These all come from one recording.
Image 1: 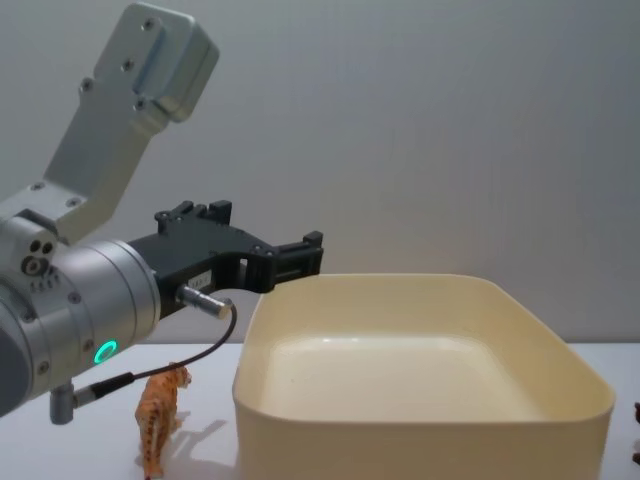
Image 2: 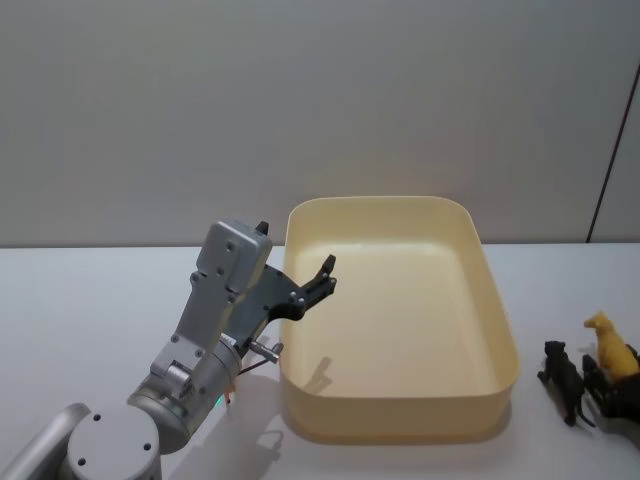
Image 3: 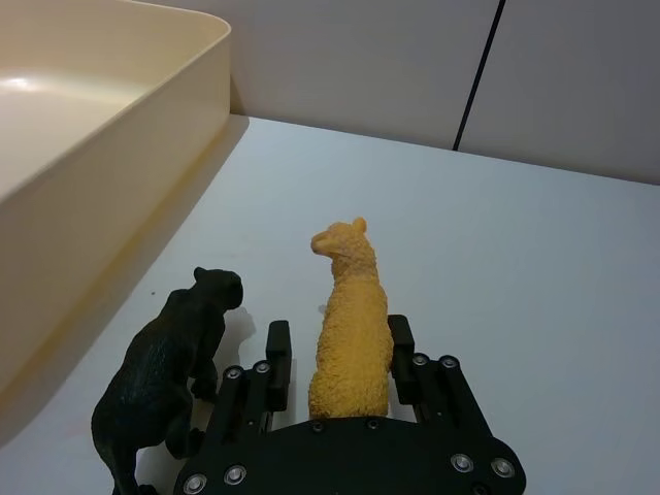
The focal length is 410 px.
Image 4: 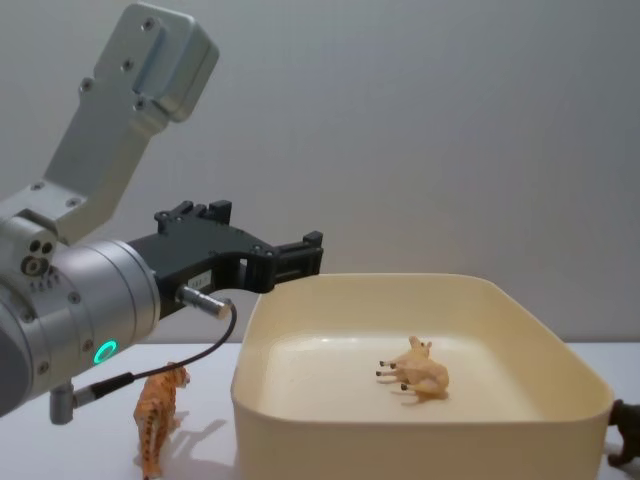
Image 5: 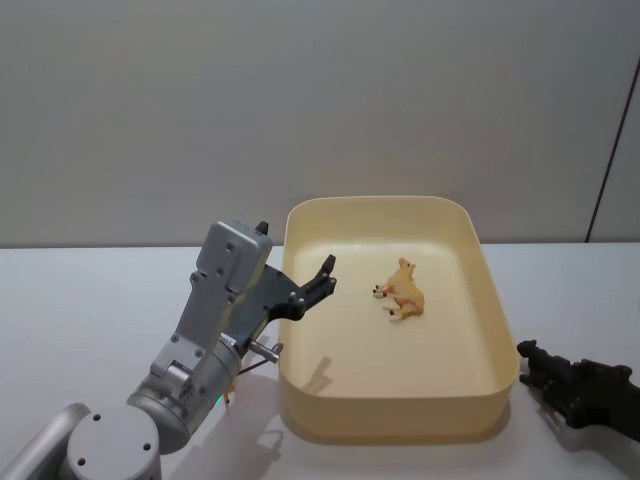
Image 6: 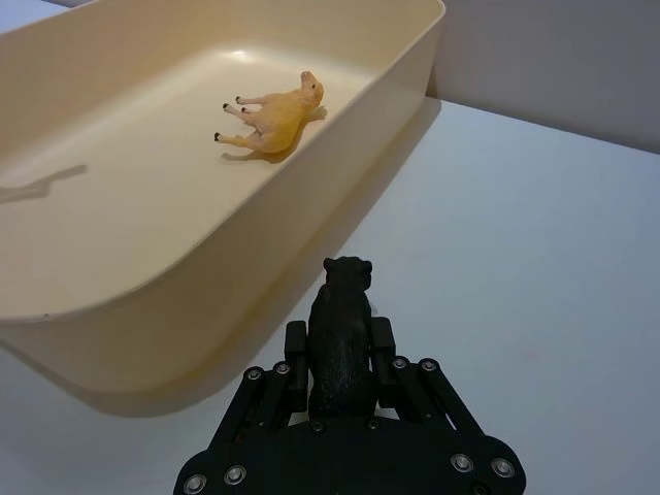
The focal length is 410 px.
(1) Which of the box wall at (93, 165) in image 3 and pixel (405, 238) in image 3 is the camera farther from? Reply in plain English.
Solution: Comparing how far the box wall at (93, 165) in image 3 and pixel (405, 238) in image 3 are from the camera, the farther is pixel (405, 238) in image 3.
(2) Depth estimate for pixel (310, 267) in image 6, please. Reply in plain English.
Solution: The distance from the camera to pixel (310, 267) in image 6 comes out to 24 centimeters.
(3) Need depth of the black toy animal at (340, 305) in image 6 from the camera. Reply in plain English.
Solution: Along the camera's viewing axis, the black toy animal at (340, 305) in image 6 is 16 centimeters out.
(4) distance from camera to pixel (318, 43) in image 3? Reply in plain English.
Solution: In camera coordinates, pixel (318, 43) in image 3 has a depth of 34 centimeters.
